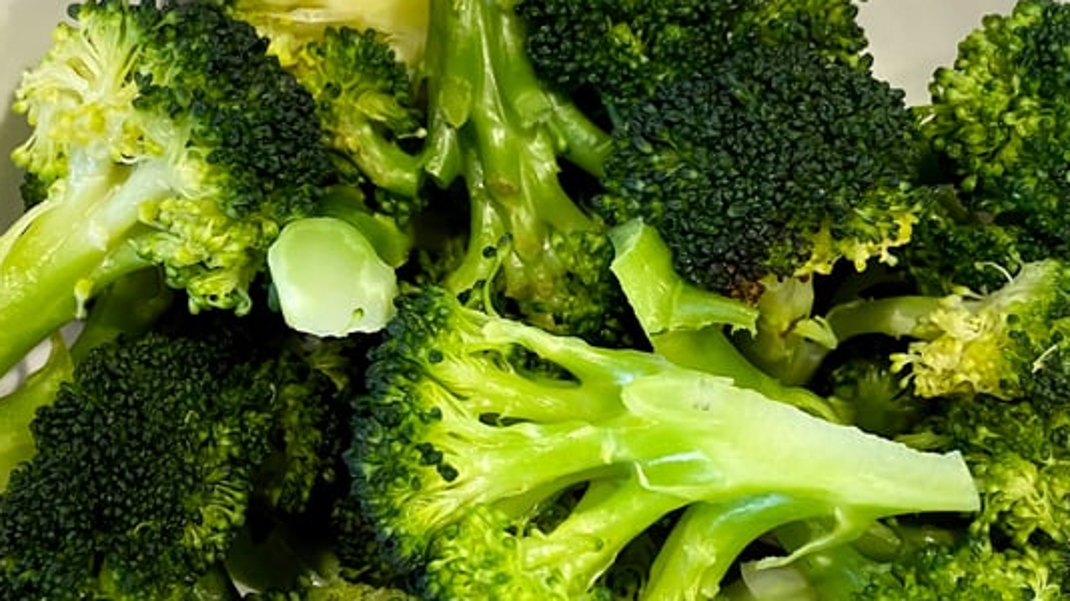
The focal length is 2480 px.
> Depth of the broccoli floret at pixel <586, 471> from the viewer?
Close to 31.1 centimetres.
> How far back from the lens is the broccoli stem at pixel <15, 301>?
Around 32.0 centimetres.
